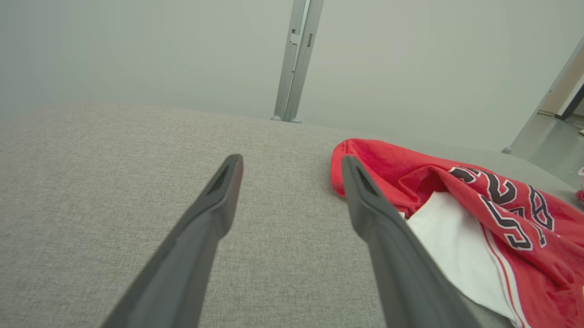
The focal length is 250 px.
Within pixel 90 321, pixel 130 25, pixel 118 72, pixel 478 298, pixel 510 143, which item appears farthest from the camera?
pixel 510 143

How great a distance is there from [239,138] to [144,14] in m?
0.488

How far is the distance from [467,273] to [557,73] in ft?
3.657

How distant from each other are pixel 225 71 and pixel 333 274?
2.066 feet

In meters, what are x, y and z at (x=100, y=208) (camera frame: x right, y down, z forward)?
(-0.174, 0.040, 0.220)

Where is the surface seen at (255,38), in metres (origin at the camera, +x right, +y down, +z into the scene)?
(-0.098, -0.340, 0.650)

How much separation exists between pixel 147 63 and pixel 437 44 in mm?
849

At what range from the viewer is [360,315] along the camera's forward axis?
197mm

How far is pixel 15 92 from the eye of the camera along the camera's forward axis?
609 mm

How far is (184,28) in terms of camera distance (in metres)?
0.608

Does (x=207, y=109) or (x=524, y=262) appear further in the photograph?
(x=207, y=109)

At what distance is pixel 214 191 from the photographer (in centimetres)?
8.4

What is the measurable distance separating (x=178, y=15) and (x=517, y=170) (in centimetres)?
84.2

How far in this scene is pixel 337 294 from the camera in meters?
0.205

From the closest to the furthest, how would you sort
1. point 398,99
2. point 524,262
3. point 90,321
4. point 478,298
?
point 90,321, point 478,298, point 524,262, point 398,99

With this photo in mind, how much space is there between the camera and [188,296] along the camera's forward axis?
62mm

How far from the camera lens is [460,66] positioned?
2.625ft

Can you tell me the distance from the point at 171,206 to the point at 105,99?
0.635m

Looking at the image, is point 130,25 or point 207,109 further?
point 207,109

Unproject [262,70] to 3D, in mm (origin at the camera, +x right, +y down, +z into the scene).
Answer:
(-83, -270, 702)

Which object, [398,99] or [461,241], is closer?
[461,241]

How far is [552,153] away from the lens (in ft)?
7.196

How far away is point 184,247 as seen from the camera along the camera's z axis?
0.066 m
